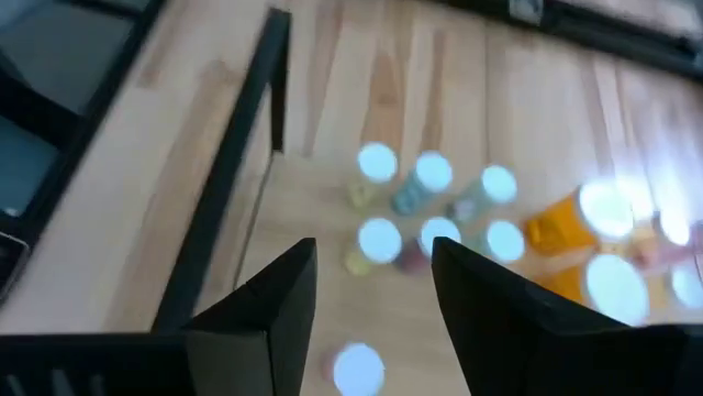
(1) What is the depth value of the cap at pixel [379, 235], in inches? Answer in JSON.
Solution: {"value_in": 8.3}
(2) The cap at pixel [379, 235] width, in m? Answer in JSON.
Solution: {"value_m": 0.027}
